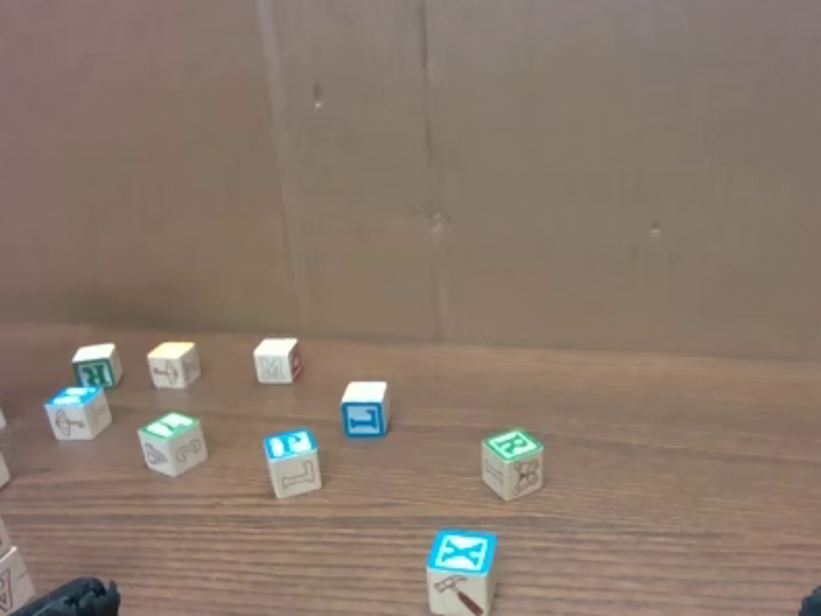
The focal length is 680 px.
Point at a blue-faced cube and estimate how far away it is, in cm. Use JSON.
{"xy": [461, 579], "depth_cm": 32.1}
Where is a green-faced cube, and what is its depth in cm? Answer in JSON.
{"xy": [175, 449], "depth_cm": 45.0}
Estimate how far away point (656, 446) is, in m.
0.47
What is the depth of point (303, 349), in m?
0.64
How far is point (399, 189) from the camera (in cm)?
59.3
